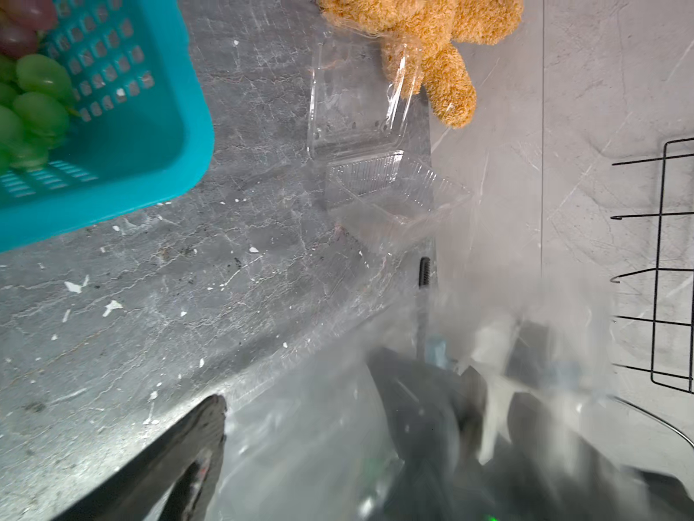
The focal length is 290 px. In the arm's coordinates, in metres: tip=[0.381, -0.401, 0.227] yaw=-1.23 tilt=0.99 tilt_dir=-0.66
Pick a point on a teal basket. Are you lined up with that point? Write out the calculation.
Teal basket: pixel (137, 57)
Where the gripper would land if lowered vertically: (157, 320)
Offset right in the image ~ -0.034 m
Offset up in the image ~ 0.136 m
Image right, in the arm's axes = (cos(yaw), sin(yaw)) = (cos(-1.23), sin(-1.23)) = (0.334, -0.942)
Image up, in the arm's axes = (-sin(yaw), cos(yaw)) = (0.942, 0.334)
Move = offset right * image right + offset up * image up = -0.034 * (0.334, -0.942) + 0.136 * (0.942, 0.334) = (0.117, 0.077) m
Target = tip + move = (0.381, -0.401) + (0.117, 0.077) = (0.498, -0.324) m
Length of the move = sqrt(0.117**2 + 0.077**2) = 0.140 m
Lined up (within 0.02 m)? 0.140 >= 0.02, so no
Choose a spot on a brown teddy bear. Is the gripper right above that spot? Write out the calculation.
Brown teddy bear: pixel (437, 22)
Where the gripper would land if lowered vertically: (157, 320)
Offset right in the image ~ 0.282 m
Offset up in the image ~ 0.330 m
Image right, in the arm's axes = (cos(yaw), sin(yaw)) = (cos(-1.23), sin(-1.23)) = (0.334, -0.942)
Image up, in the arm's axes = (-sin(yaw), cos(yaw)) = (0.942, 0.334)
Move = offset right * image right + offset up * image up = 0.282 * (0.334, -0.942) + 0.330 * (0.942, 0.334) = (0.405, -0.155) m
Target = tip + move = (0.381, -0.401) + (0.405, -0.155) = (0.786, -0.556) m
Length of the move = sqrt(0.405**2 + (-0.155)**2) = 0.434 m
Lined up (within 0.02 m)? 0.434 >= 0.02, so no
